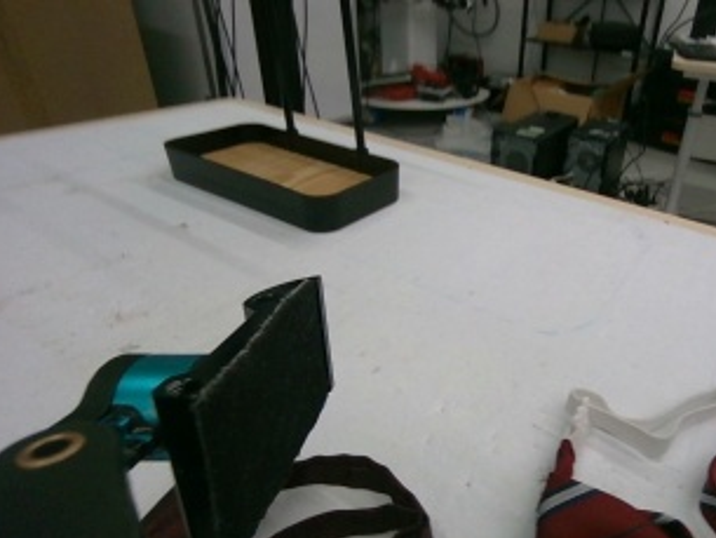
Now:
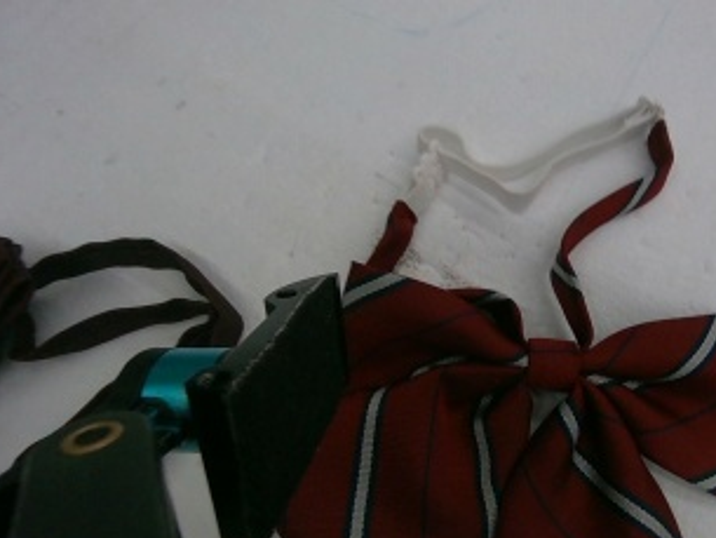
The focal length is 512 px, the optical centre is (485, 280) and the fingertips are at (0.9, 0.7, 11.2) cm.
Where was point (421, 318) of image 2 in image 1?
[607, 527]
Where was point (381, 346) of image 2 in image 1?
out of view
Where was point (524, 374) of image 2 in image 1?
out of view
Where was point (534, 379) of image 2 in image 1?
out of view
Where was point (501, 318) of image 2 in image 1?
[674, 537]
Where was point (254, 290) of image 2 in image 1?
[440, 511]
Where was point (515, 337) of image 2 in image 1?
out of view
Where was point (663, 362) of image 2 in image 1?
out of view
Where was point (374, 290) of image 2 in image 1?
[567, 498]
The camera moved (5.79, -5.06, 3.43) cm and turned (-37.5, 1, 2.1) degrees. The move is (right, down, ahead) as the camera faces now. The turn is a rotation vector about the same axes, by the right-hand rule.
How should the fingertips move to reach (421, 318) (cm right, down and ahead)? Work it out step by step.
In image 1: (607, 527)
Lens distortion: small
Without the rotation = (607, 527) rotated by (37.5, -1, -2.1) degrees = (590, 169)
Parallax in x = 590 - 421 = 169 px
Pixels from centre = 590 - 485 = 105 px
Depth = (focal length × move right - pixels from centre × move ahead) / parallax = (512 × 5.79 - 105 × 3.43) / 169 = (2964.48 - 360.15) / 169 = 2604.33 / 169 = 15.4 cm
Right of the camera = (x - centre x) × depth / focal length = (421 - 485) × 15.4 / 512 = -1.9 cm
Down from the camera = (y - centre y) × depth / focal length = (318 - 280) × 15.4 / 512 = 1.1 cm
Offset = (right, down, depth) - fingertips = (-1.9, 1.1, 15.4) - (0.9, 0.7, 11.2) = (-2.8, 0.4, 4.2) cm
Between the fingers? no
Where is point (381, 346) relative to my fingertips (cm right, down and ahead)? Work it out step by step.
In image 1: out of view, so can't triangulate
Estimated depth ≈ 15.4 cm
Right of the camera = (x - centre x) × depth / focal length = (381 - 485) × 15.4 / 512 = -3.1 cm
Down from the camera = (y - centre y) × depth / focal length = (346 - 280) × 15.4 / 512 = 2.0 cm
Offset = (right, down, depth) - fingertips = (-3.1, 2.0, 15.4) - (0.9, 0.7, 11.2) = (-4.0, 1.3, 4.2) cm
Between the fingers? no
